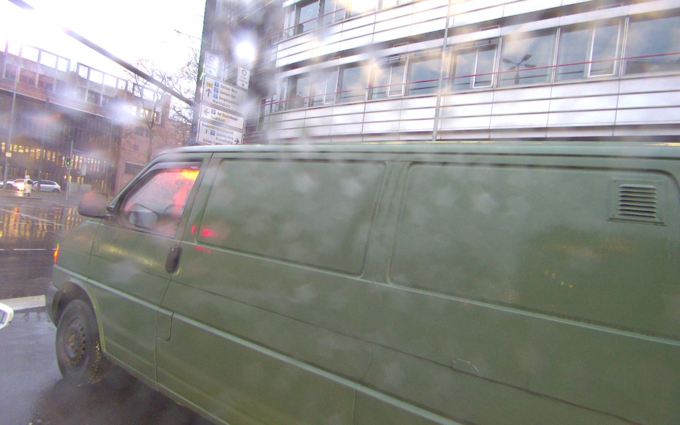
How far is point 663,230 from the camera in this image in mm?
1029

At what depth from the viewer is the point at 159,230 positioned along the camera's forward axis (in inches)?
106

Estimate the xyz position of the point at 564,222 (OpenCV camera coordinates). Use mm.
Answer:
(714, 1, 1121)

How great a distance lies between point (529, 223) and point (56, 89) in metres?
76.1

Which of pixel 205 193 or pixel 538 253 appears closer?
pixel 538 253

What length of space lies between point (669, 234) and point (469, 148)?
68 cm

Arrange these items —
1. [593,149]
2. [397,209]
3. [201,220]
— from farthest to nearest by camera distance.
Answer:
[201,220]
[397,209]
[593,149]

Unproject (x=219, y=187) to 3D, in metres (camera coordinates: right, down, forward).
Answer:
(-0.73, -0.20, 2.10)

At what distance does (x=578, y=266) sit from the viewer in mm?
1074

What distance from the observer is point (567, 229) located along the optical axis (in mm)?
1124

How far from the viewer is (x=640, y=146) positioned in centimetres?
120

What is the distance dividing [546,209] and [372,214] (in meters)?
0.62

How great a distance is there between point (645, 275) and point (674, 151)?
39 centimetres

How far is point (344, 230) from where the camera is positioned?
147 centimetres

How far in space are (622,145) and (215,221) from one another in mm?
1921

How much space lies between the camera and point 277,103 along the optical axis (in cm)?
190

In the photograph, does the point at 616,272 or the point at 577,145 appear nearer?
the point at 616,272

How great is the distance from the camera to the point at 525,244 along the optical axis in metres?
1.28

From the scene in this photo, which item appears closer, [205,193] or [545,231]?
[545,231]

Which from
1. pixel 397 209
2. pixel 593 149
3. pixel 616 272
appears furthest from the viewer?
pixel 397 209

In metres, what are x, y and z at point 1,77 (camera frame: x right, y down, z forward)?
(-47.19, -19.33, 48.56)

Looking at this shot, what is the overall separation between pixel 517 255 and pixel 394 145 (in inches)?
30.2

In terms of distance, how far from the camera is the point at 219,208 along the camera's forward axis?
2050 millimetres
